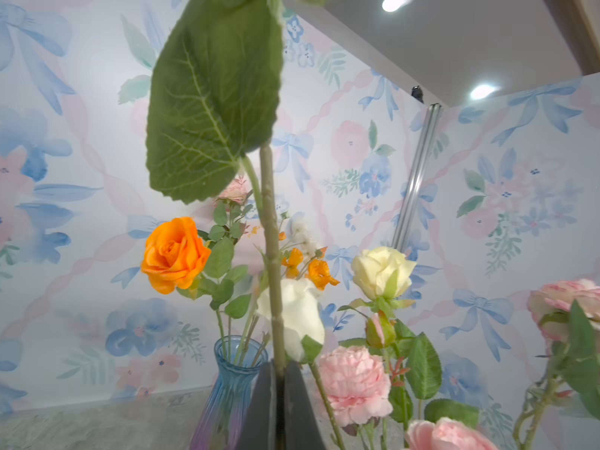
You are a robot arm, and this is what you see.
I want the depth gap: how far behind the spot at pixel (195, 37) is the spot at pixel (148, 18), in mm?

It's 394 millimetres farther away.

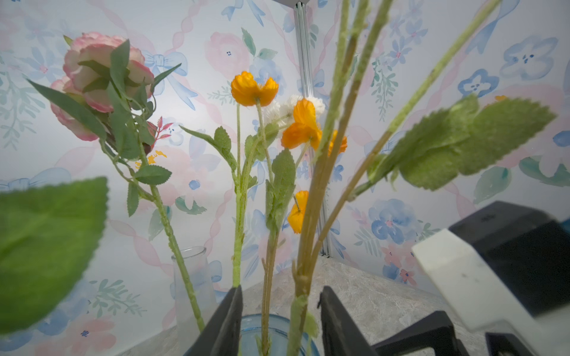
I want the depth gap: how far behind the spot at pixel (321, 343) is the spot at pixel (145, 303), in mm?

It's 98 millimetres farther away.

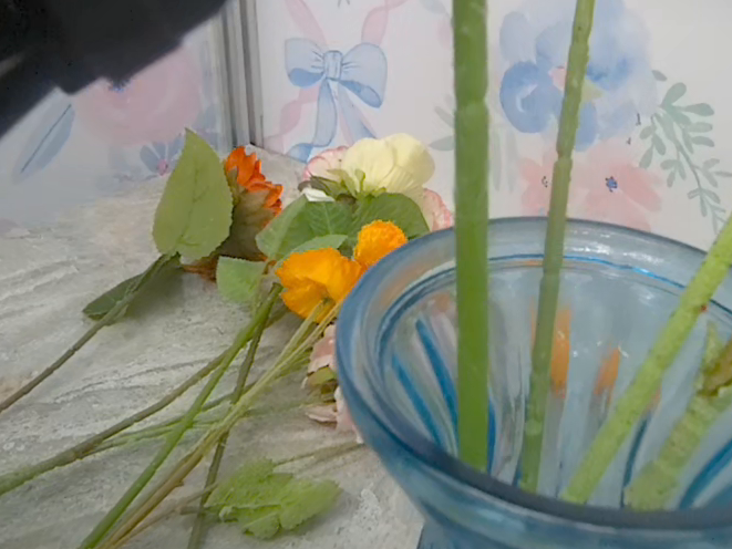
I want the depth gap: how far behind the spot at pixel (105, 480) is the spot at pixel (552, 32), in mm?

It's 205 millimetres farther away.

